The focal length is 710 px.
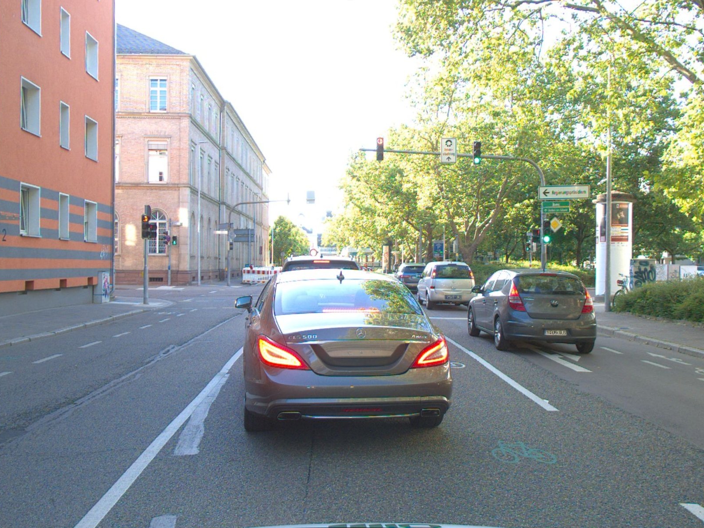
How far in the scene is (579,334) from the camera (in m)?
12.4

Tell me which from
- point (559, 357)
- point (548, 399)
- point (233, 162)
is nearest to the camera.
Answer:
point (548, 399)

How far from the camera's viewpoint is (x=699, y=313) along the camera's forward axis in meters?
17.5

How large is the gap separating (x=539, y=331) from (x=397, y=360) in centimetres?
725

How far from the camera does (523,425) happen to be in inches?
277

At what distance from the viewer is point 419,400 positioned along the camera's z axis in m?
5.68

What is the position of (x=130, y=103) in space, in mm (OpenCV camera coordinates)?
(-13775, -9510, 43959)

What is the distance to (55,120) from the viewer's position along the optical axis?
2138cm

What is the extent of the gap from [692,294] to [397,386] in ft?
49.1

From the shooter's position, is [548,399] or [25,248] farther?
[25,248]

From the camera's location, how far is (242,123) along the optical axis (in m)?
64.1

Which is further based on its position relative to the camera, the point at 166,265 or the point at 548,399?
the point at 166,265

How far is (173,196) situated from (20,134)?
82.7 feet

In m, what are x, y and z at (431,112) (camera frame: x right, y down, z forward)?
(5.22, -9.49, 46.73)

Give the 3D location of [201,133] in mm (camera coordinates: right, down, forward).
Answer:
(-10238, -8438, 48232)

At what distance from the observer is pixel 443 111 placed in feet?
175

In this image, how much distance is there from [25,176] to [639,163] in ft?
132

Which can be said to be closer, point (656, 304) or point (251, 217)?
point (656, 304)

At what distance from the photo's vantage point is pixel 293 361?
18.6 ft

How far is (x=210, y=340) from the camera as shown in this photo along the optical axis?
14.2m

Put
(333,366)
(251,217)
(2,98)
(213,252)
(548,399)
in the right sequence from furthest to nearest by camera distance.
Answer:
1. (251,217)
2. (213,252)
3. (2,98)
4. (548,399)
5. (333,366)

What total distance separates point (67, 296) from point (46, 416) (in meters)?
16.7

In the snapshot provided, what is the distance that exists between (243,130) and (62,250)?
46.4 m
